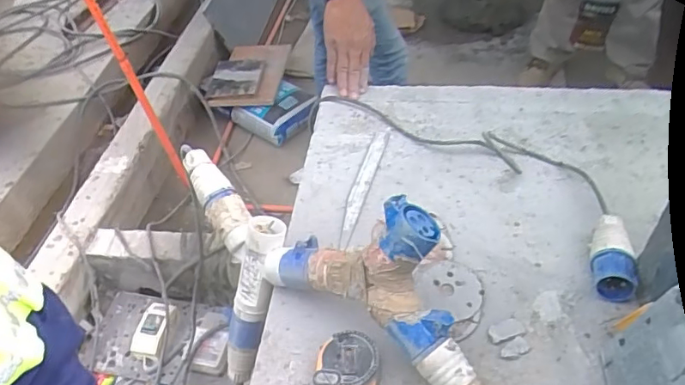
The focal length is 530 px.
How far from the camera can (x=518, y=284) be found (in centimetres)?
64.0

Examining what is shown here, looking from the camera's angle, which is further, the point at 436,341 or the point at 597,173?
the point at 597,173

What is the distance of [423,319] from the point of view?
20.90 inches

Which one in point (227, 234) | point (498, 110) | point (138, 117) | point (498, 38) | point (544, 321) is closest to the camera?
point (544, 321)

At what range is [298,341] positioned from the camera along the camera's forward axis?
61.5cm

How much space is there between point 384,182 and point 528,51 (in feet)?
4.482

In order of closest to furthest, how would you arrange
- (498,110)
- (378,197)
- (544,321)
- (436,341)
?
1. (436,341)
2. (544,321)
3. (378,197)
4. (498,110)

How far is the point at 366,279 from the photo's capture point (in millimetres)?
555

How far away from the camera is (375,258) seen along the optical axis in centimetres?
54.0

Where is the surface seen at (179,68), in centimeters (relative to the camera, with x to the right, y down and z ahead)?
(-57.5, -43.9, 186.3)

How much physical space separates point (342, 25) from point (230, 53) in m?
1.247

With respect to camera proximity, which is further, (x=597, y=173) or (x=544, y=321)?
(x=597, y=173)

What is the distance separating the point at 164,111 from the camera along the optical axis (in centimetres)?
182.0

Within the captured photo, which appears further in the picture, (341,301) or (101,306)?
(101,306)

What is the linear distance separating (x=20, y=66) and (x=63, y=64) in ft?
1.061

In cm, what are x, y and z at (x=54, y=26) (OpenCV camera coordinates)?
(-130.0, -75.0, 237.7)

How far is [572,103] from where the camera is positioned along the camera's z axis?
874 mm

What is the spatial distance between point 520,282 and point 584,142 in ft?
0.957

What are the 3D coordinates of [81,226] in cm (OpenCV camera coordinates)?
(-71.5, 9.3, 144.5)

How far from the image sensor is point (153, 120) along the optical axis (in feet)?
5.272

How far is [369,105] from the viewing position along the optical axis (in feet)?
2.961

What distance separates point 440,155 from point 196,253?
801mm

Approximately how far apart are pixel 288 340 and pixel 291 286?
0.063 meters
